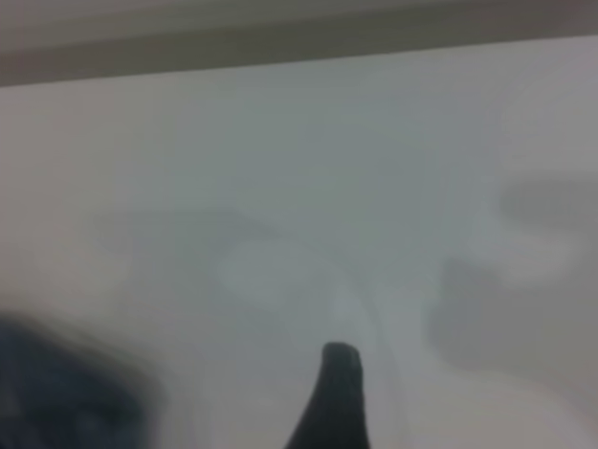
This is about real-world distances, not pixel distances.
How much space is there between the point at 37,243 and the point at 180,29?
188mm

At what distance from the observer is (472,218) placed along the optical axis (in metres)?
0.36

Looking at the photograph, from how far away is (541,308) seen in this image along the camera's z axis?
0.35 meters

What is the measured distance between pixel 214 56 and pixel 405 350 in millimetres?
243

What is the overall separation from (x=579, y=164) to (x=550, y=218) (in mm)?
37

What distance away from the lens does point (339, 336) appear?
0.37m

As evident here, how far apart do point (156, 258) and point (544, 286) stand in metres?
0.25

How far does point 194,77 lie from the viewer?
1.373ft

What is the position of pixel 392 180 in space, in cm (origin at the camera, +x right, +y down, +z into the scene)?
(6.0, -2.8, 37.7)

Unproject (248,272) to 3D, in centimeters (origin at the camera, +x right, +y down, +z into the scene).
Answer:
(-3.4, 3.2, 39.1)

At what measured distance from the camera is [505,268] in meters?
0.36

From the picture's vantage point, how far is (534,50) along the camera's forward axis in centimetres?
37.4

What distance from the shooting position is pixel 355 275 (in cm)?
37.5

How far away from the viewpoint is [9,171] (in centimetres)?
43.8

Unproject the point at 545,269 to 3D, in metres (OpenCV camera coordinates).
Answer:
(0.147, 0.027, 0.352)

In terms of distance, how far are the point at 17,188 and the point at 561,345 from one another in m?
0.39

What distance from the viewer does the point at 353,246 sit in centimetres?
37.7

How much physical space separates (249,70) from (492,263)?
20.9cm
